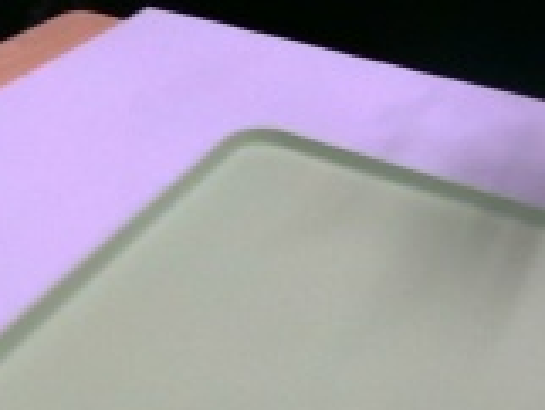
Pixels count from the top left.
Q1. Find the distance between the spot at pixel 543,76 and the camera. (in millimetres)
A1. Roughly 768 millimetres

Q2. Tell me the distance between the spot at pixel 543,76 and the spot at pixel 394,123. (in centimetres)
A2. Roughly 25 centimetres

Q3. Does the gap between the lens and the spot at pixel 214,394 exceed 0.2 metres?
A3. Yes

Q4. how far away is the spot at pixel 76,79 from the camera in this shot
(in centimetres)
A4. Roughly 62 centimetres

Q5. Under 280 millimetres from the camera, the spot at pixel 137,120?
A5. No

